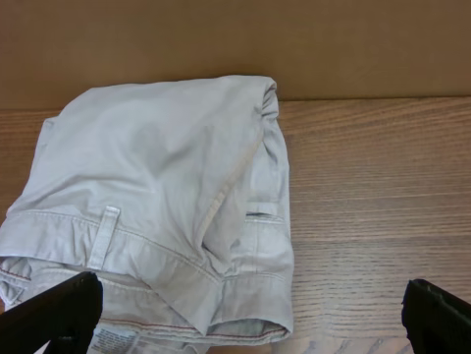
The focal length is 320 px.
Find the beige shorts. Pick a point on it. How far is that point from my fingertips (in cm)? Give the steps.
Where the fingertips would meet: pixel (250, 291), depth ≈ 9.5 cm
Beige shorts: pixel (155, 198), depth ≈ 29.4 cm
Ahead = object depth - fingertip depth = 29.4 - 9.5 = 19.9 cm
Right of the fingertips ≈ -9.0 cm
Down from the fingertips ≈ -1.5 cm
Total distance = √(ahead² + right² + down²) = √(19.9² + (-9.0)² + (-1.5)²) = 21.9 cm
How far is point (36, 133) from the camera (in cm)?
37.1
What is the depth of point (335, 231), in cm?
32.6
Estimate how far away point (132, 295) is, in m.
0.266
